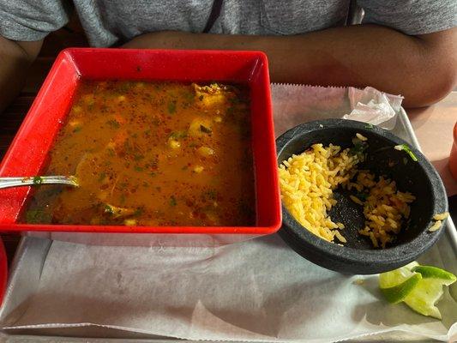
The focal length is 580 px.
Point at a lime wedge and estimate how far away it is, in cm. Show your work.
Pixel: (429, 290)
Opposite edges: (418, 312), (439, 268)
Size in the image = √((439 − 418)² + (312 − 268)²) = 49 px
Physical size ≈ 3.7 cm
Distance from the camera = focal length × physical size ÷ size in the image = 580 × 3.7 ÷ 49 = 43.8 cm
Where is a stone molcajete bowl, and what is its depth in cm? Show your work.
Pixel: (353, 212)
Opposite edges: (309, 123), (410, 260)
Size in the image = √((410 − 309)² + (260 − 123)²) = 170 px
Physical size ≈ 14.2 cm
Distance from the camera = focal length × physical size ÷ size in the image = 580 × 14.2 ÷ 170 = 48.4 cm
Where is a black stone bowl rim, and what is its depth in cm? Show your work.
Pixel: (348, 253)
Opposite edges: (293, 128), (401, 265)
Size in the image = √((401 − 293)² + (265 − 128)²) = 174 px
Physical size ≈ 13.2 cm
Distance from the camera = focal length × physical size ÷ size in the image = 580 × 13.2 ÷ 174 = 44.0 cm
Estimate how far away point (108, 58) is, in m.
0.515
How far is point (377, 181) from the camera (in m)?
0.520
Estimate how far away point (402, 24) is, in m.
0.588
